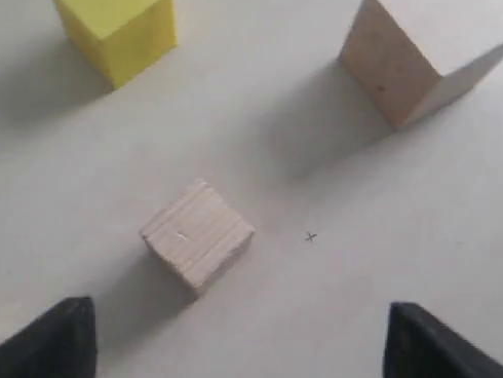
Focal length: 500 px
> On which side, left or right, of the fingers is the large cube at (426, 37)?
right
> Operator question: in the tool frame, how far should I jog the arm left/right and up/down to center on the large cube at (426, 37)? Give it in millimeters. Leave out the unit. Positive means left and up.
[-112, 57]
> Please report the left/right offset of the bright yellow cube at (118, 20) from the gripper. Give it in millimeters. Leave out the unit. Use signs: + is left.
81
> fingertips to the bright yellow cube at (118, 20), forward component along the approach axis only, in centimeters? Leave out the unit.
25
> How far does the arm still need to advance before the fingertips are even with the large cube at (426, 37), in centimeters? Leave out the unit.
23
